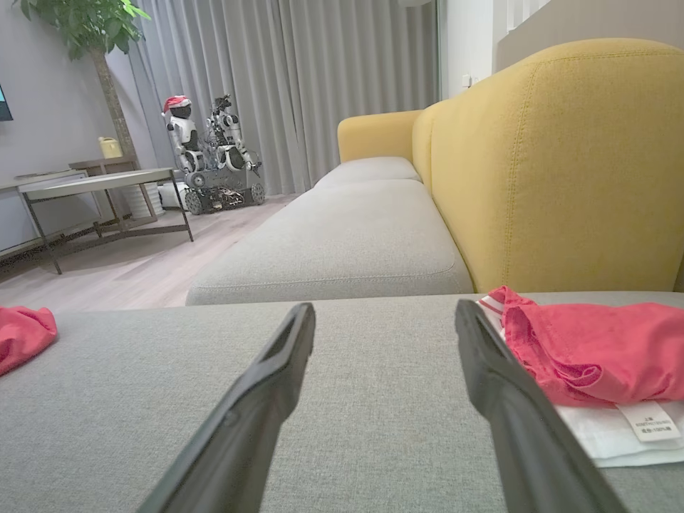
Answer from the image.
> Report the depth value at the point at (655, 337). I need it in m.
The distance between the lens and the point at (655, 337) is 0.2 m.
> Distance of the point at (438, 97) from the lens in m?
The depth at the point at (438, 97) is 3.5 m.
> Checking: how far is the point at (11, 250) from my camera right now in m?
Along the camera's viewing axis, the point at (11, 250) is 2.1 m out.
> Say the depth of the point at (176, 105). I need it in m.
In this image, the depth of the point at (176, 105) is roughly 3.5 m.
